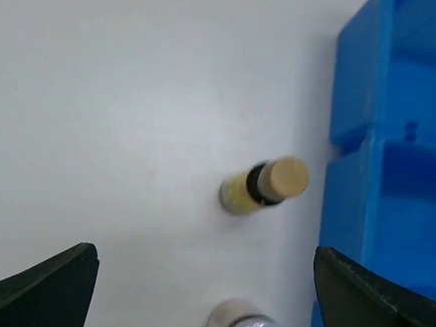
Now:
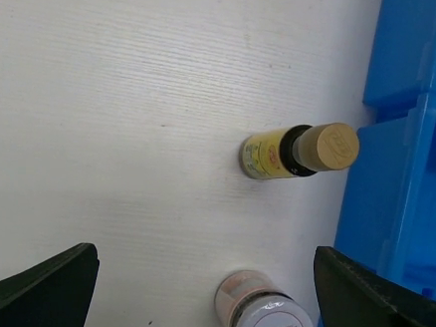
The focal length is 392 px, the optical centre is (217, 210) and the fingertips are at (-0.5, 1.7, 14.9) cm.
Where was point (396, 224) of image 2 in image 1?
[358, 244]
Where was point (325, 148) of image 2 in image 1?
[277, 178]
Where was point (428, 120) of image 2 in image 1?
[376, 149]
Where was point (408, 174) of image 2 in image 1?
[365, 199]
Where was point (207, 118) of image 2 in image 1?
[189, 164]
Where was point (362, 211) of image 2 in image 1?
[334, 237]
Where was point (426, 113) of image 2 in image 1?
[374, 143]
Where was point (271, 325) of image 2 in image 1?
out of view
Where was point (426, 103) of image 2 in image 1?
[373, 135]
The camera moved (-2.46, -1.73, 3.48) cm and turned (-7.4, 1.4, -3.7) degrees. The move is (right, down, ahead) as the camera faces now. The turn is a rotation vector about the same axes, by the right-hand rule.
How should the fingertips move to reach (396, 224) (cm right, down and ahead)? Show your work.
Match in image 1: (358, 244)
Lens distortion: small
Without the rotation = (358, 244) rotated by (7.4, -1.4, 3.7) degrees = (346, 202)
Parallax in x = 346 − 396 = -50 px
Pixels from centre = 346 − 217 = 129 px
Depth = (focal length × move right − pixels from centre × move ahead) ÷ parallax = (392 × (-2.46) − 129 × 3.48) ÷ (-50) = (-964.32 − 448.92) ÷ (-50) = -1413.24 ÷ (-50) = 28.3 cm
Right of the camera ≈ 13.0 cm
Down from the camera ≈ 1.1 cm
Offset = (right, down, depth) − fingertips = (13.0, 1.1, 28.3) − (-0.5, 1.7, 14.9) = (13.5, -0.6, 13.4) cm
Between the fingers? no
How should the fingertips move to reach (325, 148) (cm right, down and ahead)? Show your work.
Match in image 1: (277, 178)
Lens distortion: small
Without the rotation = (277, 178) rotated by (7.4, -1.4, 3.7) degrees = (272, 130)
Parallax in x = 272 − 325 = -53 px
Pixels from centre = 272 − 217 = 55 px
Depth = (focal length × move right − pixels from centre × move ahead) ÷ parallax = (392 × (-2.46) − 55 × 3.48) ÷ (-53) = (-964.32 − 191.4) ÷ (-53) = -1155.72 ÷ (-53) = 21.8 cm
Right of the camera = (x − centre x) × depth ÷ focal length = (325 − 217) × 21.8 ÷ 392 = 6.0 cm
Down from the camera = (y − centre y) × depth ÷ focal length = (148 − 210) × 21.8 ÷ 392 = -3.4 cm
Offset = (right, down, depth) − fingertips = (6.0, -3.4, 21.8) − (-0.5, 1.7, 14.9) = (6.5, -5.1, 6.9) cm
Between the fingers? no
